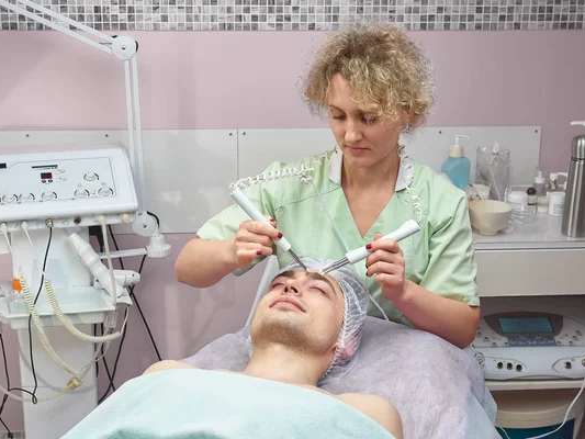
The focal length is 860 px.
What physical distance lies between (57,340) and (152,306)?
0.47 m

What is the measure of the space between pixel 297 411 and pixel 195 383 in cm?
18

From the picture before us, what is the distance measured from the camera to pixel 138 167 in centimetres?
231

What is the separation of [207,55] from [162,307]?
0.77 m

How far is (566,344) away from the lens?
2.31 m

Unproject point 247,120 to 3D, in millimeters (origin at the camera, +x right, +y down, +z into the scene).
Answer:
(-130, -286, 2474)

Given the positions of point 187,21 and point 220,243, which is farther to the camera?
point 187,21

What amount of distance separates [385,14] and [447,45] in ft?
0.66

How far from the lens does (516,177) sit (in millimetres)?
2584

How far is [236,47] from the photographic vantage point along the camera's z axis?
7.94 feet

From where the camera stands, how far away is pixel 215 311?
104 inches

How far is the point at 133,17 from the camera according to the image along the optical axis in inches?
93.2

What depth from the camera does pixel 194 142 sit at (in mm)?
2473

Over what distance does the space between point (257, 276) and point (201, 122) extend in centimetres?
50

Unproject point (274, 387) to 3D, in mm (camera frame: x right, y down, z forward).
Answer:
(-30, 285, 1455)

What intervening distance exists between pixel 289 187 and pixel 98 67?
0.78 m

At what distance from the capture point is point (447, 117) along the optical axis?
253 cm

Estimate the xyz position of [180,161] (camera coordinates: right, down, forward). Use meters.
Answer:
(-0.32, -0.17, 2.49)

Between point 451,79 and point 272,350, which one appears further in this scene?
point 451,79

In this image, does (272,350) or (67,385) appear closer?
(272,350)

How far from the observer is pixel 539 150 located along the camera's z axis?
258cm
